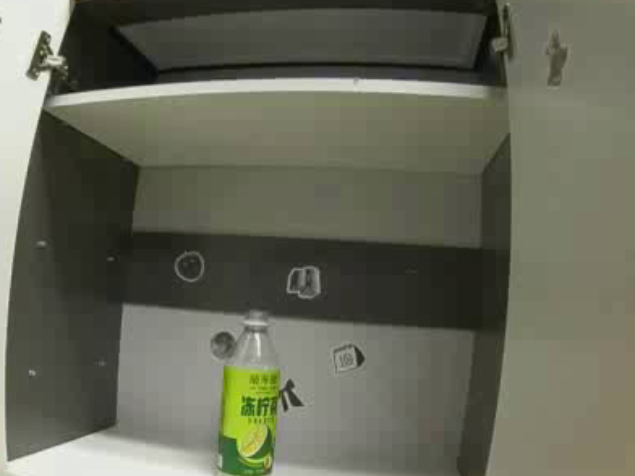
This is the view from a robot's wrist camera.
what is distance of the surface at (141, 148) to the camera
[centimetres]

Somewhere near 65.6 cm.

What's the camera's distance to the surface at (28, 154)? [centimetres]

The depth is 48.3 cm.

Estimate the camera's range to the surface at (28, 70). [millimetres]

It's about 465 mm away.

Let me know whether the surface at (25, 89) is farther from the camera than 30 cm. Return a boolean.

True

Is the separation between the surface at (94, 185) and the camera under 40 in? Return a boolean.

True

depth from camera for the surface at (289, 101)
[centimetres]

About 49.4 cm.

